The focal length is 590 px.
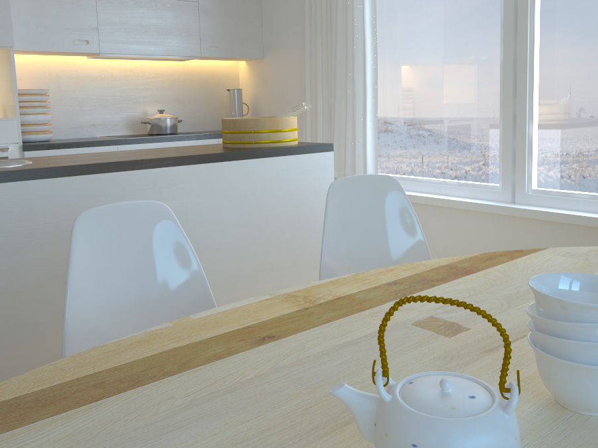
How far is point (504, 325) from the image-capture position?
1.08 meters

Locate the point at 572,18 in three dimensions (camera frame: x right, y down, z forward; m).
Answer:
(1.42, -1.06, 2.97)

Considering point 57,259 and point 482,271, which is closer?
point 482,271

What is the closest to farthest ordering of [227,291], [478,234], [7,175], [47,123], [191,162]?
[7,175]
[191,162]
[227,291]
[478,234]
[47,123]

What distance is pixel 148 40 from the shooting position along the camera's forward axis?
14.0 ft

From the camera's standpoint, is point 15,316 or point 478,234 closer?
point 15,316

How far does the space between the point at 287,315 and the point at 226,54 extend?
12.8 feet

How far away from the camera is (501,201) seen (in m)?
3.44

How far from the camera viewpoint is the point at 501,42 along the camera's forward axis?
129 inches

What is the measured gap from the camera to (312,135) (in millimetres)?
4463

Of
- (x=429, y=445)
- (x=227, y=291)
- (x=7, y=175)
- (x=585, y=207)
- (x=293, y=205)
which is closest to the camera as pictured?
(x=429, y=445)

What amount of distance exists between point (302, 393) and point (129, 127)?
418 cm

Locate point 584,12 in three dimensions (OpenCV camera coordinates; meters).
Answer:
(1.45, -1.08, 2.92)

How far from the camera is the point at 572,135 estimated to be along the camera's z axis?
3076mm

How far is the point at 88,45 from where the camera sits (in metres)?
4.02

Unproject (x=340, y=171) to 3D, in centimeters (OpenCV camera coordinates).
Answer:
(30, -38, 420)

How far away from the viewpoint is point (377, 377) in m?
0.63

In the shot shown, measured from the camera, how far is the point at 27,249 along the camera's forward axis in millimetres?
2067

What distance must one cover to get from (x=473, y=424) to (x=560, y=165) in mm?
2915

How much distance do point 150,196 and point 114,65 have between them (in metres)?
2.63

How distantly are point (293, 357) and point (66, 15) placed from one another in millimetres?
3683

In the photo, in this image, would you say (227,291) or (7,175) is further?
(227,291)

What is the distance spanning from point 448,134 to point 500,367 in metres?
2.95
